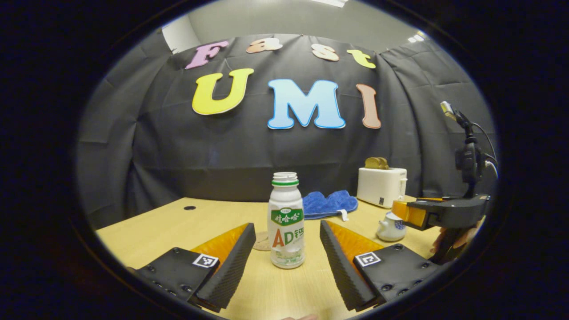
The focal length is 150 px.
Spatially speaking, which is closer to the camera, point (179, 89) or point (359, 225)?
point (359, 225)

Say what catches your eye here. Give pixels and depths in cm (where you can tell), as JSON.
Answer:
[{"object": "round brown coaster", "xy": [263, 241], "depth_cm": 29.6}, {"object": "light wooden table", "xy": [169, 226]}, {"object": "green-and-orange label", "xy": [286, 222], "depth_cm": 18.2}]

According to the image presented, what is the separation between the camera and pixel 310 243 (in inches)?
11.33

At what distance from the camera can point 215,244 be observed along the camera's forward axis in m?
0.09

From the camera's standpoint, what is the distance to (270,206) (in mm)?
193

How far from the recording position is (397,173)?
382mm

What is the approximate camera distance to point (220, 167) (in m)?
0.59

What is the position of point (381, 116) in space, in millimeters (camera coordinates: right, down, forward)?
(548, -291, 628)

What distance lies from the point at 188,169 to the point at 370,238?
2.552 ft

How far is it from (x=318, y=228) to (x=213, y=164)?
52.1cm

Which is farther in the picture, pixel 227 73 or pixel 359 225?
pixel 227 73

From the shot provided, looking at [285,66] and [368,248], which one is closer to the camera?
[368,248]

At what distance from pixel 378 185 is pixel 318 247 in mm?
355

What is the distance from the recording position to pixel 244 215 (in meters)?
0.47

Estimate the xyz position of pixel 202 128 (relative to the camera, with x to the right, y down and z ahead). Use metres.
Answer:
(-0.389, -0.180, 0.578)

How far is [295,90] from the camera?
0.60 metres

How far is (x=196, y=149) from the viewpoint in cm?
57.8

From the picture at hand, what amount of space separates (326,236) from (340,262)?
0.153ft
